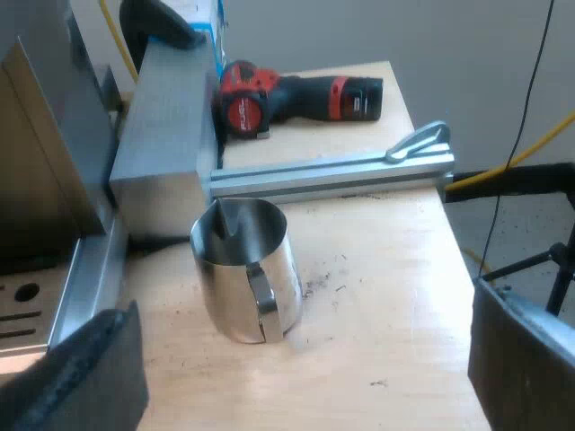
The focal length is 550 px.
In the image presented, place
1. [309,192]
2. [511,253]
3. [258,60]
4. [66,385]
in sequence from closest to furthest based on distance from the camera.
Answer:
[66,385] < [309,192] < [258,60] < [511,253]

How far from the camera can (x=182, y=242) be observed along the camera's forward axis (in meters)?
0.523

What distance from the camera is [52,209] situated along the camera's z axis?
44.7 centimetres

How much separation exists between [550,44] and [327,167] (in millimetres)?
899

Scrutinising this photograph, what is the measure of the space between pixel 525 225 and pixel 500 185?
0.132 m

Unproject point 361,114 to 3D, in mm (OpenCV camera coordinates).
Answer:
(76, -128, 635)

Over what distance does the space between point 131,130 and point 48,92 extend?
0.138m

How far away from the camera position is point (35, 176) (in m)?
0.426

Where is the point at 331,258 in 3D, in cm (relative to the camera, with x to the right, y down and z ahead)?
(3.2, 2.9, 48.9)

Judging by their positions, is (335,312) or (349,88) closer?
(335,312)

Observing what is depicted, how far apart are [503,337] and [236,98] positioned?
0.548m

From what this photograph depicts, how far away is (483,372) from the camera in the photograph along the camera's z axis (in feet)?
0.338

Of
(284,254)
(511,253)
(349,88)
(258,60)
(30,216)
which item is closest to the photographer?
(284,254)

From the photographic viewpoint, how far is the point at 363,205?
21.13 inches

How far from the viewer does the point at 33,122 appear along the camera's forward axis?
1.302 ft

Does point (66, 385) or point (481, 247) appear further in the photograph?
point (481, 247)

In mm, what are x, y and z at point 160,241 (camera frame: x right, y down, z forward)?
(-128, 16, 522)

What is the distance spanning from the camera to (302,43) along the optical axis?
3.853 ft

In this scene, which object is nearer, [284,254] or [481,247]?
[284,254]

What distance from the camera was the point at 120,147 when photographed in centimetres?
50.9

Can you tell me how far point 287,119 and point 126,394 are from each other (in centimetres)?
59.2

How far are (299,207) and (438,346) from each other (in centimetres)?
19.9

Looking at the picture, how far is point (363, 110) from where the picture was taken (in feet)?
2.073
